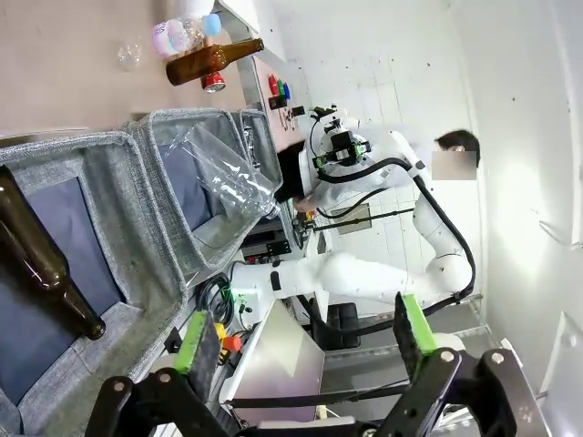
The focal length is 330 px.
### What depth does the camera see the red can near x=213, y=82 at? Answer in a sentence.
The red can near x=213, y=82 is at a depth of 0.72 m.

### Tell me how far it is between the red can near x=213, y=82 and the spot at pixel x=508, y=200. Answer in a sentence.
Measured in 3D, the distance from the red can near x=213, y=82 to the spot at pixel x=508, y=200 is 2.90 m.

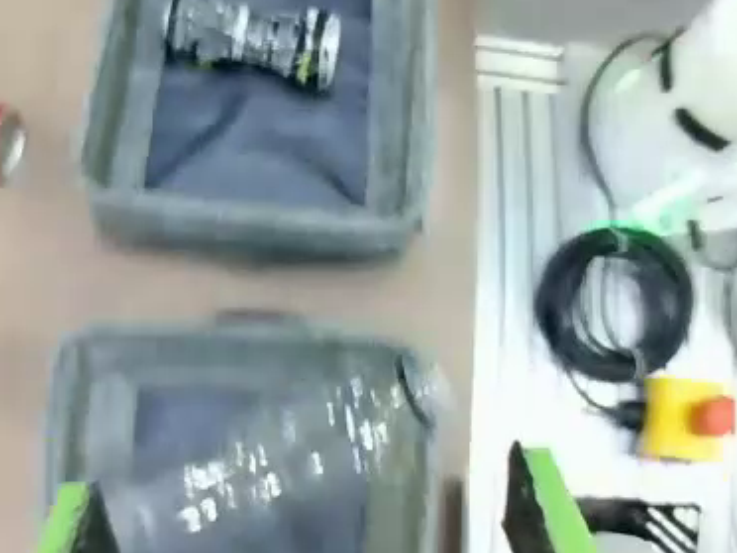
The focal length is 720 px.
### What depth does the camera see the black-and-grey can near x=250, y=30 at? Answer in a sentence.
The black-and-grey can near x=250, y=30 is at a depth of 0.50 m.

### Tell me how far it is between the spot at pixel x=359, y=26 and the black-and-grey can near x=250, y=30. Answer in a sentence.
Measured in 3D, the distance from the spot at pixel x=359, y=26 to the black-and-grey can near x=250, y=30 is 0.10 m.

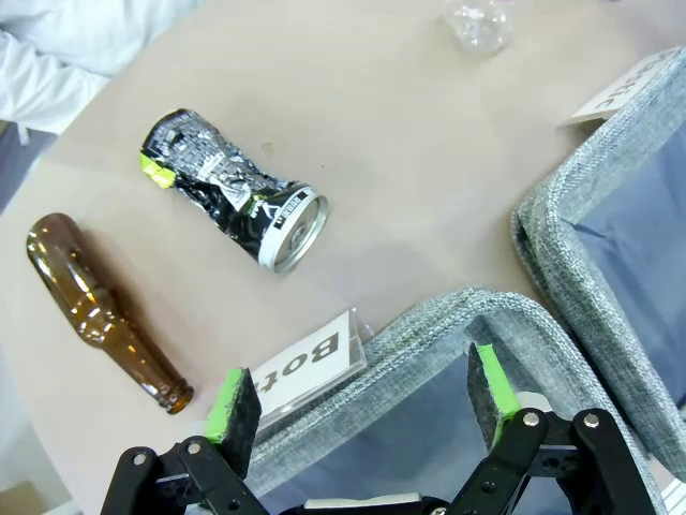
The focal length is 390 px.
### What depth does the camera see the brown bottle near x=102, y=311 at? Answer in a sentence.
The brown bottle near x=102, y=311 is at a depth of 0.23 m.

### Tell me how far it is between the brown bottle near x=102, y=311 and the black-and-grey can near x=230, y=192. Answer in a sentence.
Measured in 3D, the distance from the brown bottle near x=102, y=311 to the black-and-grey can near x=230, y=192 is 0.13 m.

